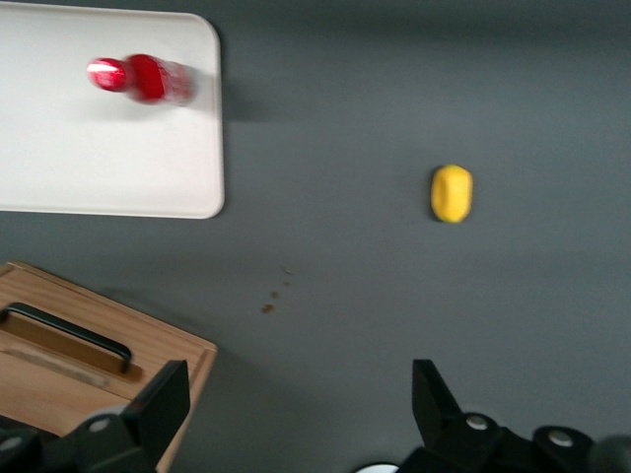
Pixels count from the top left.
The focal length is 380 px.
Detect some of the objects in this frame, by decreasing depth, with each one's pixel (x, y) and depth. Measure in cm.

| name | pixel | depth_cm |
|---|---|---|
| white tray | [68, 145] | 52.6 |
| yellow object | [452, 185] | 51.2 |
| wooden box | [51, 379] | 43.8 |
| red bottle | [149, 79] | 38.1 |

